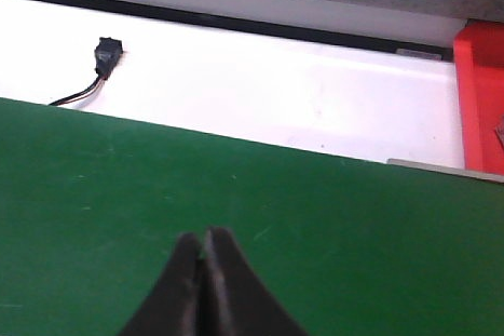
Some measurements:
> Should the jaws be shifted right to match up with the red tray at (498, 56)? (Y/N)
Y
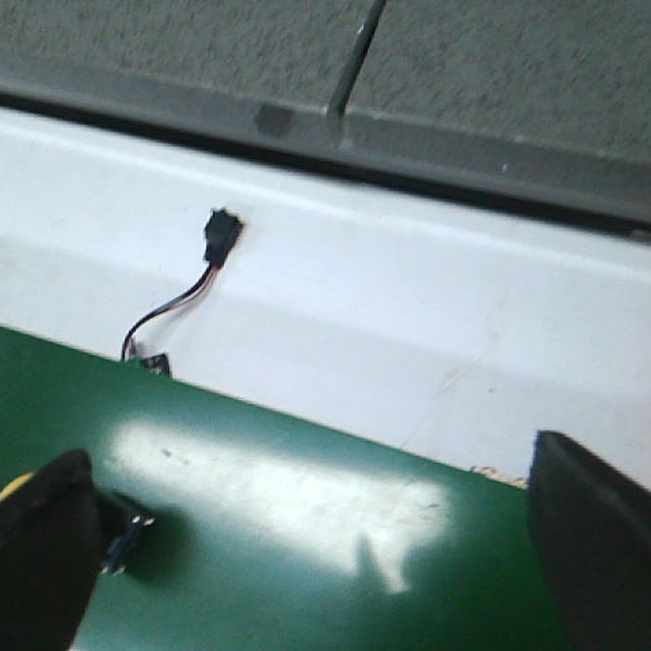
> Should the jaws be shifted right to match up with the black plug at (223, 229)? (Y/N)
N
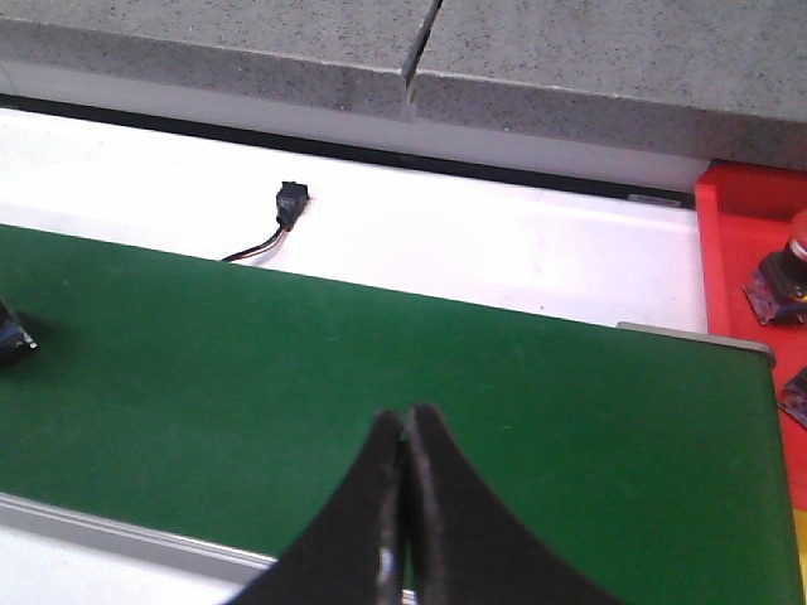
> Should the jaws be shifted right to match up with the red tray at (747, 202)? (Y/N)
Y
